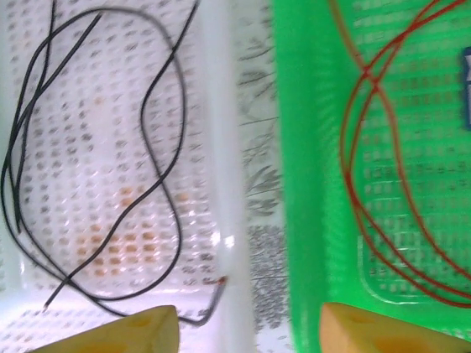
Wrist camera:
If the robot grabbed at the view's centre and missed the white basket near (87, 165), which way should the next attempt move, left or right?
Answer:
left
Turning the picture 90 degrees anticlockwise into portrait, which half would hold the white basket near (87, 165), the bottom or top?
Answer:
bottom
For a person standing where the camera is and facing the same way, which hand, right or left, is nearer to the green basket near (458, 167)?
Answer:
right
